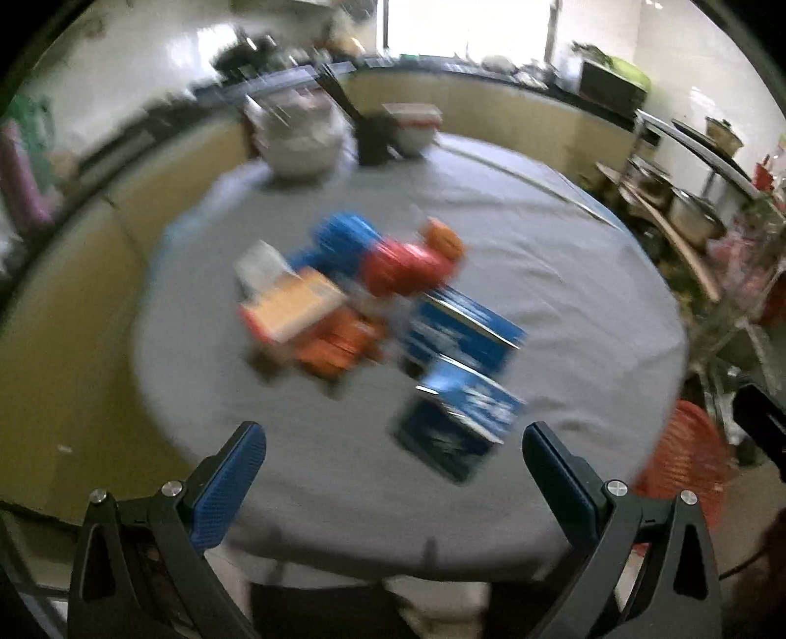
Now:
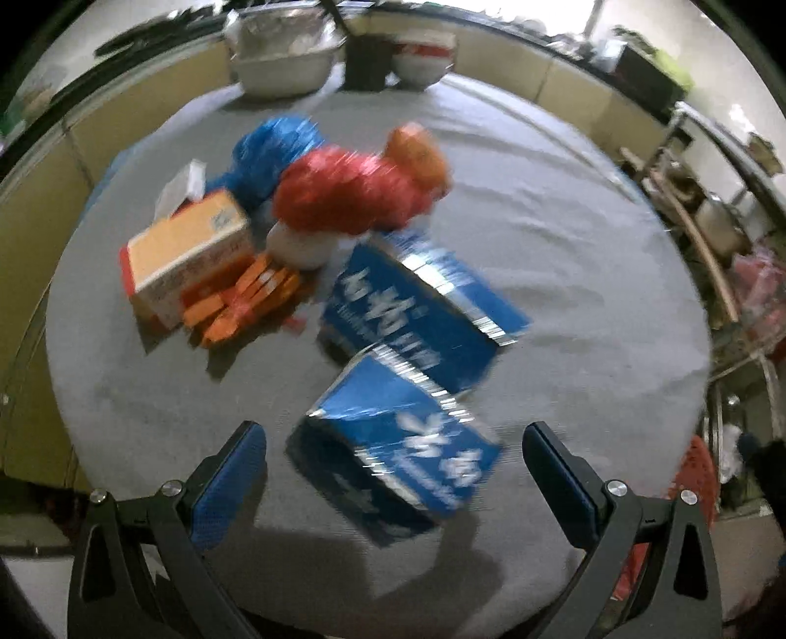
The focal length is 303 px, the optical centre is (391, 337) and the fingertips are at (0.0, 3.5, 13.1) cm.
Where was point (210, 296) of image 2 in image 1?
[316, 341]
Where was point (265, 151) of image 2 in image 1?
[340, 242]
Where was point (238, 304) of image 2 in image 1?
[343, 344]
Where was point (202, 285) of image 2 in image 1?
[311, 334]
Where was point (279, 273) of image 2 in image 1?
[367, 322]
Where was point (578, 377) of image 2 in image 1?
[571, 365]
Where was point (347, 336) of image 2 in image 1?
[418, 355]
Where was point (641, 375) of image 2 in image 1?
[622, 358]
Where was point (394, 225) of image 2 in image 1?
[435, 284]
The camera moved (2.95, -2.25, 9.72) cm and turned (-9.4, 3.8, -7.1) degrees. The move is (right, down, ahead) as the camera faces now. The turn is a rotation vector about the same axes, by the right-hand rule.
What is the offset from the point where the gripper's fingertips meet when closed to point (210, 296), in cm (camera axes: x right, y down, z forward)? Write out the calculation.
Same point in image 1: (316, 341)
Lens distortion: too large to triangulate
Depth ≈ 15.1 cm
Right of the camera ≈ -10.4 cm
Down from the camera ≈ -2.4 cm
From the fingertips = (right, down, depth) - fingertips = (-10.4, -2.4, 15.1) - (0.0, 3.5, 13.1) = (-10.4, -5.9, 2.0) cm
If I closed now, would that point be between the fingertips? no
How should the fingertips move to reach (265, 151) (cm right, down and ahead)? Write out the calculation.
Same point in image 1: (340, 242)
Lens distortion: too large to triangulate
Depth ≈ 15.8 cm
Right of the camera ≈ -8.3 cm
Down from the camera ≈ -12.2 cm
From the fingertips = (right, down, depth) - fingertips = (-8.3, -12.2, 15.8) - (0.0, 3.5, 13.1) = (-8.3, -15.7, 2.7) cm
If I closed now, would that point be between the fingertips? no
